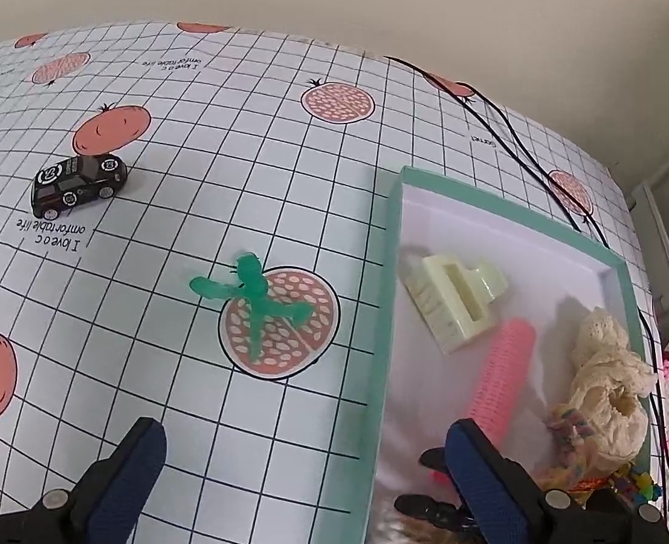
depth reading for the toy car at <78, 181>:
8 inches
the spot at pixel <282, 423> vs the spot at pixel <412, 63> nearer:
the spot at pixel <282, 423>
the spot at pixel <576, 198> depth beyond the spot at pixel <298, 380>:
6 inches
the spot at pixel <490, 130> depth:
14 inches
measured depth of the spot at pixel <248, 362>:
7 inches
